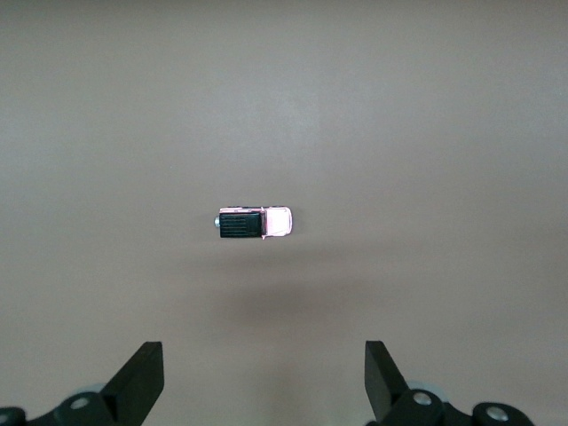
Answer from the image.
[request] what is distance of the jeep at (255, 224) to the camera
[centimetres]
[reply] 58.1
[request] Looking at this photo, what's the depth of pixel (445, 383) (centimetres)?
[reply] 66.2
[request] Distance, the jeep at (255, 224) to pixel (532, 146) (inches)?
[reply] 19.8
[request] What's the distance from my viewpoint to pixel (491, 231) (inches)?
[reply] 24.4
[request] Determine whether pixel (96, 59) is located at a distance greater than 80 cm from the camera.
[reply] no
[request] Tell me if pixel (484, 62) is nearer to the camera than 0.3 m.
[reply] no
